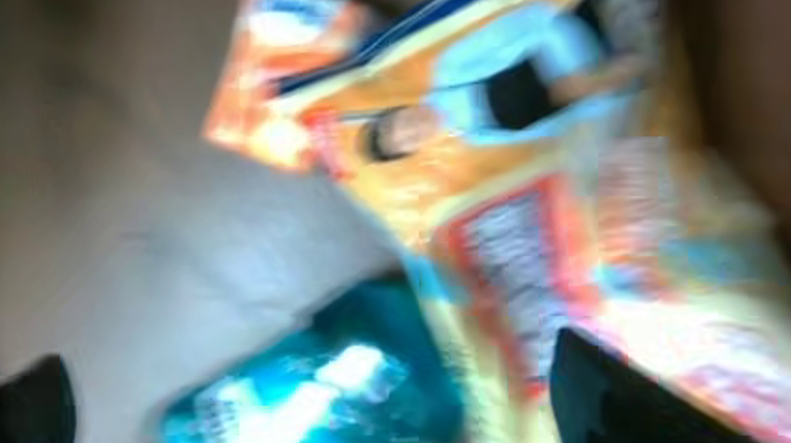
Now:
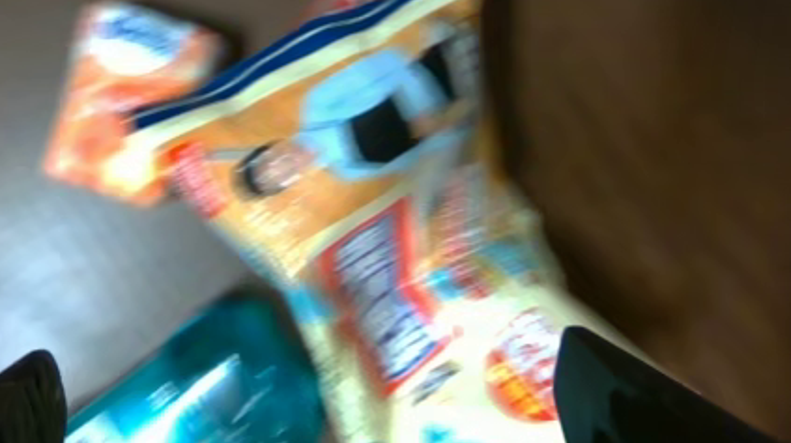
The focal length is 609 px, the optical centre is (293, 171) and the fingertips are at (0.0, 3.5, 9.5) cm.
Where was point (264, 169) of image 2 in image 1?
[389, 134]
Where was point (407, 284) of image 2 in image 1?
[560, 276]
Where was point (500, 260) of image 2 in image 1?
[696, 262]
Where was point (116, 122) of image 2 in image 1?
[268, 91]
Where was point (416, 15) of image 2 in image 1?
out of view
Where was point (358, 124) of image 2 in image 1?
[491, 86]
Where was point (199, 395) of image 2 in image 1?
[336, 374]
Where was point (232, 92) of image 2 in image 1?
[368, 57]
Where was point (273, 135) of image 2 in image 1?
[402, 100]
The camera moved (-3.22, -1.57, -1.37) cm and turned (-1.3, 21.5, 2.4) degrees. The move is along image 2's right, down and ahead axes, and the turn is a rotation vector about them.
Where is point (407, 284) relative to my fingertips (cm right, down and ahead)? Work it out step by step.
Same point in image 1: (560, 276)
Lens distortion: small
Without the rotation = (560, 276) rotated by (1.3, -21.5, -2.4) degrees = (319, 248)
Shift in x = 319 - 407 = -88 px
Pixels from centre = 319 - 293 = 26 px
Depth = (focal length * move right - pixels from centre * move ahead) / shift = (609 * (-3.22) - 26 * (-1.37)) / (-88) = (-1960.98 - (-35.62)) / (-88) = -1925.36 / (-88) = 21.9 cm
Right of the camera = (x - centre x) * depth / focal length = (407 - 293) * 21.9 / 609 = 4.1 cm
Down from the camera = (y - centre y) * depth / focal length = (284 - 171) * 21.9 / 609 = 4.1 cm
Offset = (right, down, depth) - fingertips = (4.1, 4.1, 21.9) - (0.0, 3.5, 9.5) = (4.1, 0.6, 12.4) cm
Would closing now pinch that exact spot? no
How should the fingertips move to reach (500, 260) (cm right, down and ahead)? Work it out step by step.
Same point in image 1: (696, 262)
Lens distortion: small
Without the rotation = (696, 262) rotated by (1.3, -21.5, -2.4) degrees = (424, 225)
Shift in x = 424 - 500 = -76 px
Pixels from centre = 424 - 293 = 131 px
Depth = (focal length * move right - pixels from centre * move ahead) / shift = (609 * (-3.22) - 131 * (-1.37)) / (-76) = (-1960.98 - (-179.47)) / (-76) = -1781.51 / (-76) = 23.4 cm
Right of the camera = (x - centre x) * depth / focal length = (500 - 293) * 23.4 / 609 = 8.0 cm
Down from the camera = (y - centre y) * depth / focal length = (260 - 171) * 23.4 / 609 = 3.4 cm
Offset = (right, down, depth) - fingertips = (8.0, 3.4, 23.4) - (0.0, 3.5, 9.5) = (8.0, -0.1, 13.9) cm
Would closing now pinch that exact spot? no
